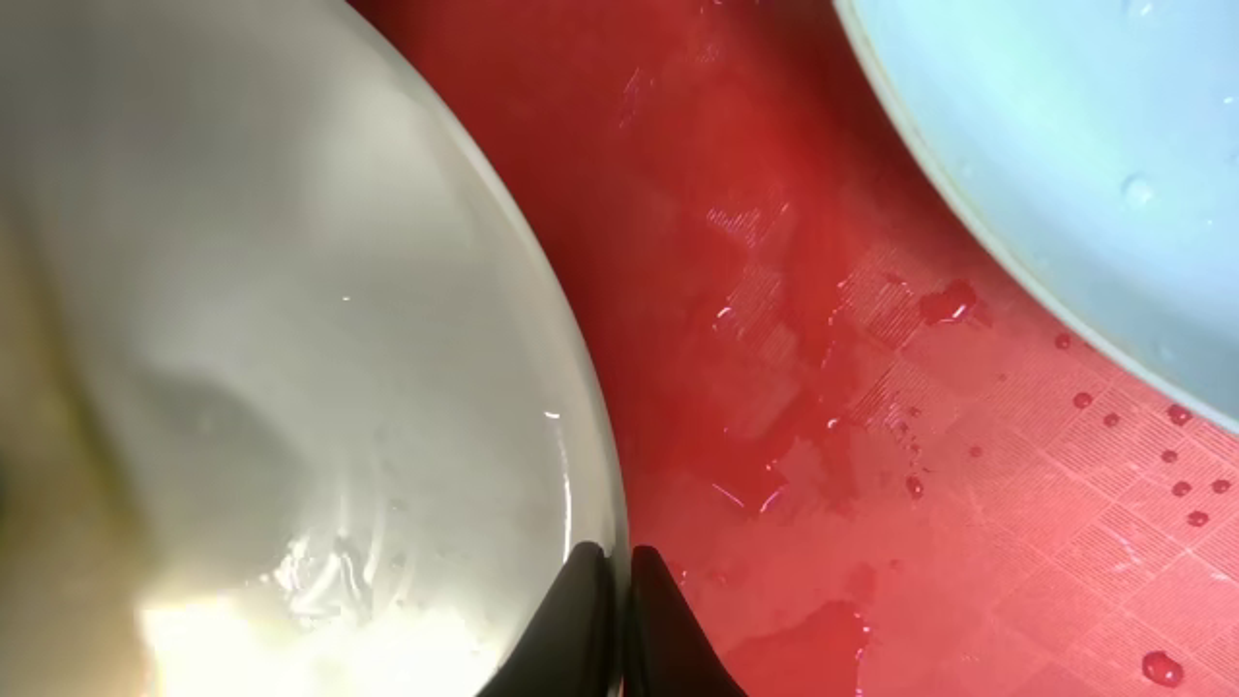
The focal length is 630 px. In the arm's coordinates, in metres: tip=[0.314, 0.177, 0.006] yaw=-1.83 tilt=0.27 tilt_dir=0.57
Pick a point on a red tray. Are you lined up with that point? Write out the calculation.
Red tray: at (814, 388)
Where the gripper would land: (627, 533)
Offset right in the picture ≈ 0.028 m
Offset up in the picture ≈ 0.027 m
Picture right, in the arm's axes = (cos(yaw), sin(yaw)) = (cos(-1.83), sin(-1.83)) = (-0.256, -0.967)
Picture up, in the arm's axes = (-sin(yaw), cos(yaw)) = (0.967, -0.256)
Move = offset right * picture right + offset up * picture up = 0.028 * (-0.256, -0.967) + 0.027 * (0.967, -0.256) = (0.019, -0.034) m
Goal = tip + move = (0.314, 0.177) + (0.019, -0.034) = (0.333, 0.143) m
Length of the move = sqrt(0.019^2 + (-0.034)^2) = 0.039 m
Lined up (within 0.02 m)? 0.039 >= 0.02, so no
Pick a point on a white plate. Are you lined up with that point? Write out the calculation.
White plate: at (254, 293)
Where the gripper would land: (627, 533)
Offset right in the picture ≈ -0.065 m
Offset up in the picture ≈ 0.039 m
Picture right, in the arm's axes = (cos(yaw), sin(yaw)) = (cos(-1.83), sin(-1.83)) = (-0.256, -0.967)
Picture up, in the arm's axes = (-sin(yaw), cos(yaw)) = (0.967, -0.256)
Move = offset right * picture right + offset up * picture up = -0.065 * (-0.256, -0.967) + 0.039 * (0.967, -0.256) = (0.054, 0.053) m
Goal = tip + move = (0.314, 0.177) + (0.054, 0.053) = (0.368, 0.230) m
Length of the move = sqrt(0.054^2 + 0.053^2) = 0.076 m
Lined up (within 0.02 m)? 0.076 >= 0.02, so no
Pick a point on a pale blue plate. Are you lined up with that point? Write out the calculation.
Pale blue plate: at (1085, 175)
Where the gripper would land: (627, 533)
Offset right in the picture ≈ 0.057 m
Offset up in the picture ≈ 0.059 m
Picture right, in the arm's axes = (cos(yaw), sin(yaw)) = (cos(-1.83), sin(-1.83)) = (-0.256, -0.967)
Picture up, in the arm's axes = (-sin(yaw), cos(yaw)) = (0.967, -0.256)
Move = offset right * picture right + offset up * picture up = 0.057 * (-0.256, -0.967) + 0.059 * (0.967, -0.256) = (0.042, -0.070) m
Goal = tip + move = (0.314, 0.177) + (0.042, -0.070) = (0.356, 0.107) m
Length of the move = sqrt(0.042^2 + (-0.070)^2) = 0.082 m
Lined up (within 0.02 m)? 0.082 >= 0.02, so no
